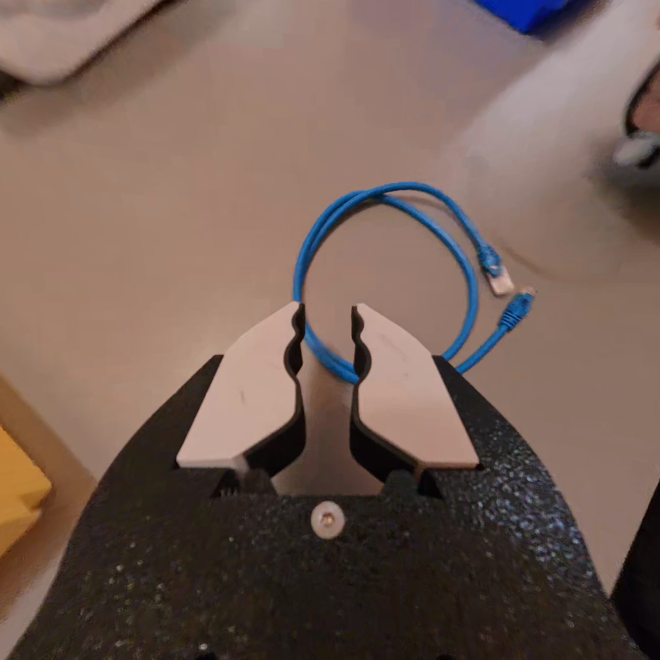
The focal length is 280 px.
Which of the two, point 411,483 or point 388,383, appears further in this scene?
point 388,383

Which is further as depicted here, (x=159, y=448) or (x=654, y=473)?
(x=654, y=473)

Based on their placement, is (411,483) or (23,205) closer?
(411,483)

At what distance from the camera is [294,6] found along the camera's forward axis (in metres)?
0.297

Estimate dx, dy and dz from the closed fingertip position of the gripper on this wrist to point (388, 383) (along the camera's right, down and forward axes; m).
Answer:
(0.018, 0.026, -0.061)

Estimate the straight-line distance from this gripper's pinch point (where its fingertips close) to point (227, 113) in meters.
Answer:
0.236

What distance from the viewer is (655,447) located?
0.185 meters

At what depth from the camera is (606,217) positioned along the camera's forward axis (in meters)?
0.238

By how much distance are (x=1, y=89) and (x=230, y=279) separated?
288 millimetres

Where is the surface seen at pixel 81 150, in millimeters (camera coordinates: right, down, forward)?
(-211, -153, 235)

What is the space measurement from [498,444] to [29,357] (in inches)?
10.74

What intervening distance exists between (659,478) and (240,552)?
272 millimetres

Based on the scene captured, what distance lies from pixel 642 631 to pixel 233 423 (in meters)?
0.309

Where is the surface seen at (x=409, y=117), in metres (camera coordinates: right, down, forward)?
(0.075, -0.200, 0.261)

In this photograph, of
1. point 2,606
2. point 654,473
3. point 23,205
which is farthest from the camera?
point 23,205

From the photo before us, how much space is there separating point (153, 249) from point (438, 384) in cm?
22.8

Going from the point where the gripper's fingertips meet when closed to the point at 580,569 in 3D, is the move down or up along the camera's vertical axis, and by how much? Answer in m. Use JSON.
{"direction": "down", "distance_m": 0.051}

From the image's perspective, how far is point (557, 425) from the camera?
18.8 centimetres

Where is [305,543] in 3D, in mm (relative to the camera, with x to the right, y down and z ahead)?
(-4, 36, 46)

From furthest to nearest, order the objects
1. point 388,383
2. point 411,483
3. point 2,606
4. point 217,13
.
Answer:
1. point 217,13
2. point 2,606
3. point 388,383
4. point 411,483

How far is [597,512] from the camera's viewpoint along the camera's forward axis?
0.568 ft

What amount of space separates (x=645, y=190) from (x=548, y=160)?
0.290ft

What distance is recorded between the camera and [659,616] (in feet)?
0.584

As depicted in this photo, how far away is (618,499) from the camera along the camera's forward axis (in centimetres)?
17.5

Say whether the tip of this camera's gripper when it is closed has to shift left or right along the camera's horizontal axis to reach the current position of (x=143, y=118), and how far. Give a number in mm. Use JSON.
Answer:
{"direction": "left", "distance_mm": 166}

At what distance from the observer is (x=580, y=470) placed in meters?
0.180

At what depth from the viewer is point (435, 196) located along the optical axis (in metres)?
0.226
